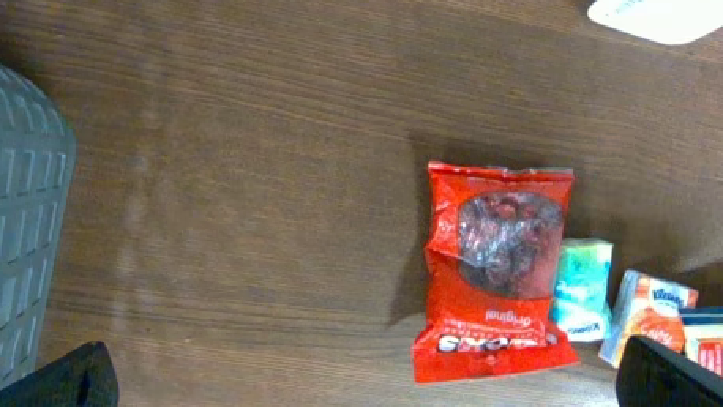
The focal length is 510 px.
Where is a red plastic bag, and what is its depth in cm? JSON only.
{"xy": [490, 335], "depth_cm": 36.6}
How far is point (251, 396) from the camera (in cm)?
38.8
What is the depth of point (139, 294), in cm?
37.7
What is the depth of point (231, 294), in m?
0.383
